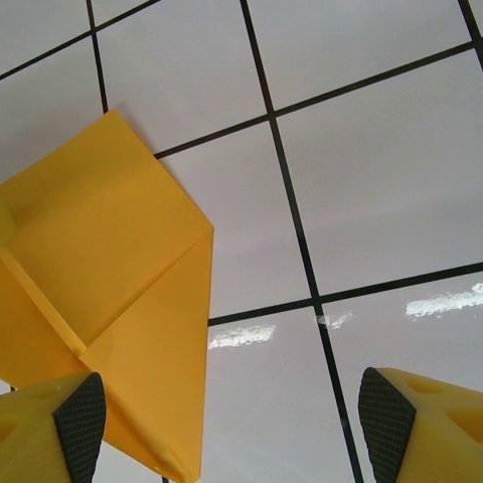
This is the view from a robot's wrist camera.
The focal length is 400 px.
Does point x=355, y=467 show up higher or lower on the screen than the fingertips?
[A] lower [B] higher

A

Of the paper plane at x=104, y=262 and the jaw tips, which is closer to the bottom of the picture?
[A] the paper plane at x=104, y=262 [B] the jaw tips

B

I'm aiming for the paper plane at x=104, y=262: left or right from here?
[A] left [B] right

A

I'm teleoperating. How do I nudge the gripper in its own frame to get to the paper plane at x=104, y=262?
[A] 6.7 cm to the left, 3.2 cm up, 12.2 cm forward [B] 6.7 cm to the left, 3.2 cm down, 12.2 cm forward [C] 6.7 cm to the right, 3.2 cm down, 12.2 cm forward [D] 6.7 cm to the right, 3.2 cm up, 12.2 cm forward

B

